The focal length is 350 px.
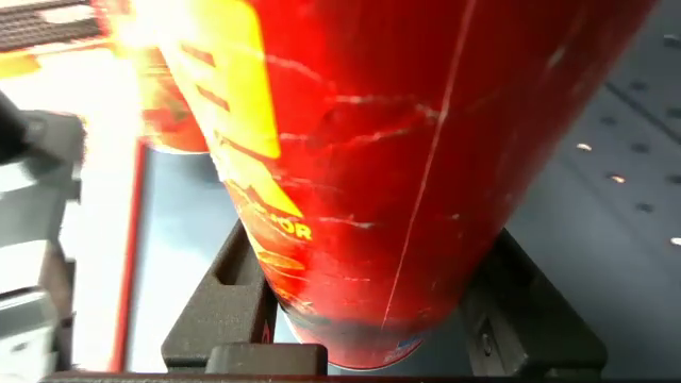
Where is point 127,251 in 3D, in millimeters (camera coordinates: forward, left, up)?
(205, 126, -36)

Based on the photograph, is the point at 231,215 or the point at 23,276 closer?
the point at 231,215

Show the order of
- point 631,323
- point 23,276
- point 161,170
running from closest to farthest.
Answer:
1. point 631,323
2. point 161,170
3. point 23,276

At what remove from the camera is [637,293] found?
197 millimetres

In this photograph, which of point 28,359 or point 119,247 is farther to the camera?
point 28,359

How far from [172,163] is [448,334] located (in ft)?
0.691

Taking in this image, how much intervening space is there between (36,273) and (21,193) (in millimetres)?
113

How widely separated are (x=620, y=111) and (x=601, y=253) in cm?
8.9

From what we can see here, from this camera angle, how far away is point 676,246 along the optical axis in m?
0.193

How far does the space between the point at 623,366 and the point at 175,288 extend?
238 millimetres

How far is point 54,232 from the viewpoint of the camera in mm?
359

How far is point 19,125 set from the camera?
1.226ft

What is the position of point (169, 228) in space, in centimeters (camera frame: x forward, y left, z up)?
(21.5, 10.5, -2.3)

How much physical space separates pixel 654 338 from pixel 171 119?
28.4 centimetres

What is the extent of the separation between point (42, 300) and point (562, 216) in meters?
0.437

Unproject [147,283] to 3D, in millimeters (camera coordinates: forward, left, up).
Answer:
(193, 107, -52)

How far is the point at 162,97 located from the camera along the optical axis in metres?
0.182

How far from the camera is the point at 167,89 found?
179 mm

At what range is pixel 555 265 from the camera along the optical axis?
0.207 meters

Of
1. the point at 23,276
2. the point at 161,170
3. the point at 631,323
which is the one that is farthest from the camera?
the point at 23,276

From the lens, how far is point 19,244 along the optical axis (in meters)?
0.338

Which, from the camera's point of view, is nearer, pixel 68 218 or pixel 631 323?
pixel 631 323

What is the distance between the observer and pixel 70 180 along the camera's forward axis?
404 millimetres
